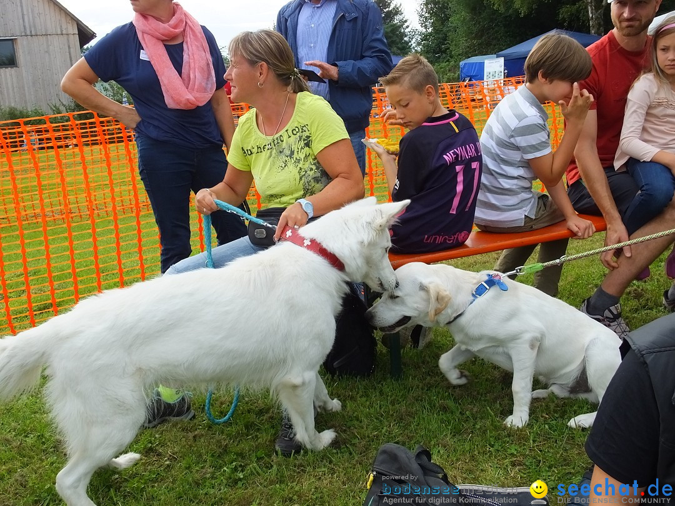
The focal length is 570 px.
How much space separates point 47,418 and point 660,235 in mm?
3699

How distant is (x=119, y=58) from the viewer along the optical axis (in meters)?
4.00

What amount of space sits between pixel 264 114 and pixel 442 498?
2351mm

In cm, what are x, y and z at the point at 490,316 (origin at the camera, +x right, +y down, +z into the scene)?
(82, 34, 307)

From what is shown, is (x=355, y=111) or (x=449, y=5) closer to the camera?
(x=355, y=111)

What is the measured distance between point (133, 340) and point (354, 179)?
61.6 inches

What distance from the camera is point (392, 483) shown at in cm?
205

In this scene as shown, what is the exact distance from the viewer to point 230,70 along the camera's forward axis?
3.27m

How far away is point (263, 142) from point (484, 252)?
1.56 m

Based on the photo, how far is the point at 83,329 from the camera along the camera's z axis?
2.42 m

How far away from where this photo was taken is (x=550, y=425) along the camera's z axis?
3092 millimetres

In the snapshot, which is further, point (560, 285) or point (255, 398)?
point (560, 285)

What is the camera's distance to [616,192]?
3.99 m

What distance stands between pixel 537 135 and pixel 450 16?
47.0 m

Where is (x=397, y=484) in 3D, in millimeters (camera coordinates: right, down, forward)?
(216, 830, 2043)

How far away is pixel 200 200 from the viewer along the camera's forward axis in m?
3.27

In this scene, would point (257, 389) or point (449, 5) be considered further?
point (449, 5)

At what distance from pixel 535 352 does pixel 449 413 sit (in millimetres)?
619

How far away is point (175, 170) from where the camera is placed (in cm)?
407

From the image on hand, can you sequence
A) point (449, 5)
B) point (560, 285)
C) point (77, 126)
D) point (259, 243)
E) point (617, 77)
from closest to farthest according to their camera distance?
point (259, 243) → point (617, 77) → point (560, 285) → point (77, 126) → point (449, 5)

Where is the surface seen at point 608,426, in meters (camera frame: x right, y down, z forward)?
(0.71, 0.45, 1.49)

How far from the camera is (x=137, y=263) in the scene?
23.0ft

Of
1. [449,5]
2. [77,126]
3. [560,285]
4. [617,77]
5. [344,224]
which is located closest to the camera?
[344,224]
